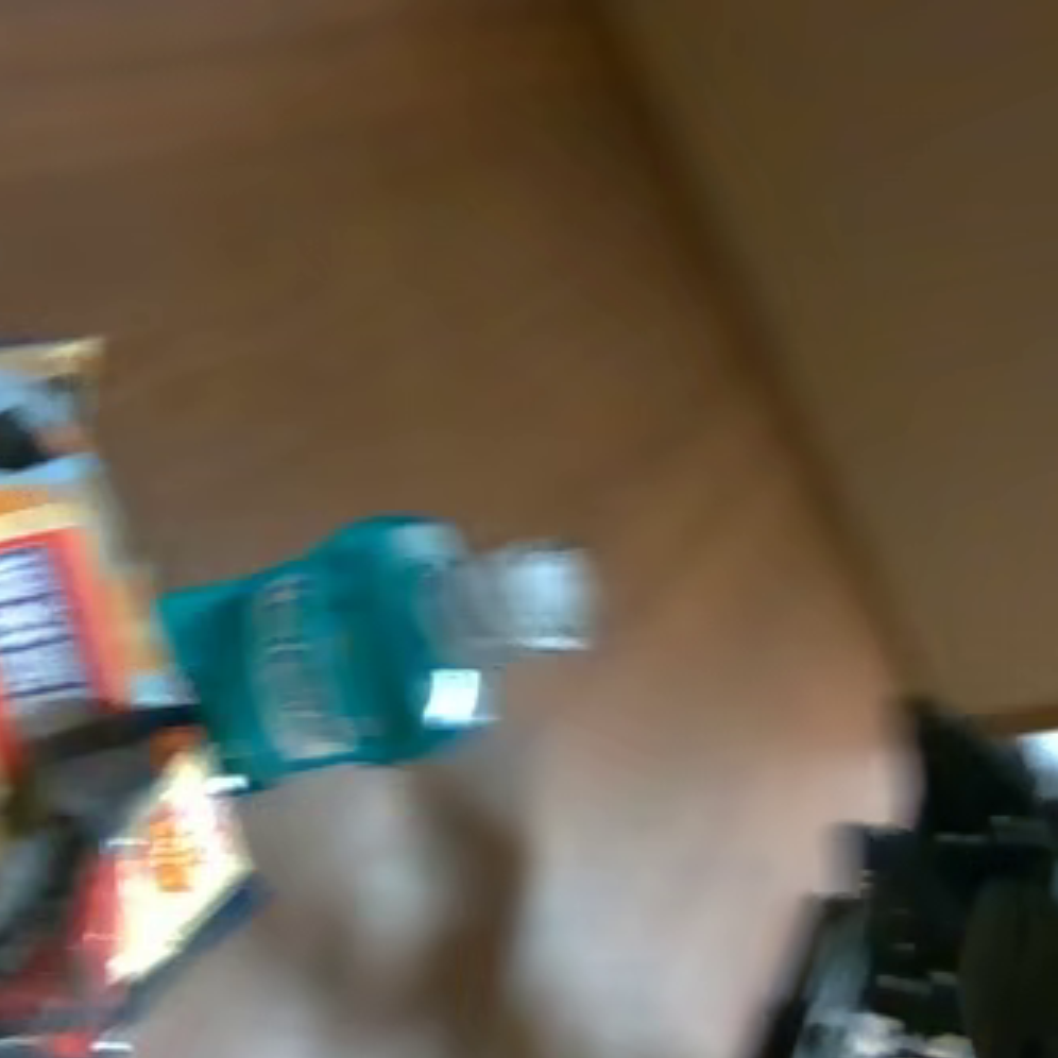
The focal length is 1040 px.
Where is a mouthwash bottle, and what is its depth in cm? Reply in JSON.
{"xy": [345, 651], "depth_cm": 30.8}
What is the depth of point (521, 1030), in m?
0.476
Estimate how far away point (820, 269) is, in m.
0.880
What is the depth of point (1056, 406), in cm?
82.6
